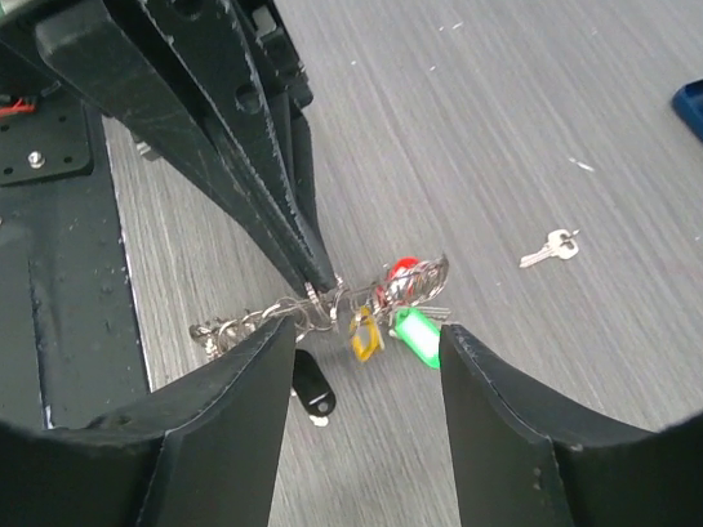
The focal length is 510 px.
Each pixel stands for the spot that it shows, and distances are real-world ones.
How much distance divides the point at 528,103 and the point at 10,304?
434mm

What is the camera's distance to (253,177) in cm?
17.7

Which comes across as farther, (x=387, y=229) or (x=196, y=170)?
(x=387, y=229)

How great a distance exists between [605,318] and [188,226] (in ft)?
1.027

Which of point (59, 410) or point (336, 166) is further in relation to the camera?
point (336, 166)

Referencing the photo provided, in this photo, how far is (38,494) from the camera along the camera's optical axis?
0.043 meters

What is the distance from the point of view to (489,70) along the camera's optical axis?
46.5 cm

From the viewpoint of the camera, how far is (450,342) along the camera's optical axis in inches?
4.95

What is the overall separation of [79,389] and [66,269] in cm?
8.4

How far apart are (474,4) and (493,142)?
0.569 feet

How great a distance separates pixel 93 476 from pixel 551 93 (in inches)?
19.44

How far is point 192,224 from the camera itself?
1.219 feet

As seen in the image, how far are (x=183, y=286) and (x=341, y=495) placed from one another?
6.77 inches

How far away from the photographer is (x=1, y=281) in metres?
0.340

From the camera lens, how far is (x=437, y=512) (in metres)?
0.299

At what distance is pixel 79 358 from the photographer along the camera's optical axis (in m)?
0.324

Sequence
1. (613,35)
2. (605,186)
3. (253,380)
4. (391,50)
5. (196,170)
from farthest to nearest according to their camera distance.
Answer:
1. (613,35)
2. (391,50)
3. (605,186)
4. (196,170)
5. (253,380)

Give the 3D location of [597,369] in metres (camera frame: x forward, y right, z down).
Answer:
(0.346, 0.174, 0.075)

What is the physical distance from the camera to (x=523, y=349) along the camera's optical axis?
1.145 ft

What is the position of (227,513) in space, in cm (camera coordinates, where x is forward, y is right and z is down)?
(8.5, -2.1, 4.2)

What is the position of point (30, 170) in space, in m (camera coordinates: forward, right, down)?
(0.375, -0.233, -0.067)

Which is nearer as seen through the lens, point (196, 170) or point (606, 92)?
point (196, 170)

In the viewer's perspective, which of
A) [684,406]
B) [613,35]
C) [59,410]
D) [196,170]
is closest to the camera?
[196,170]
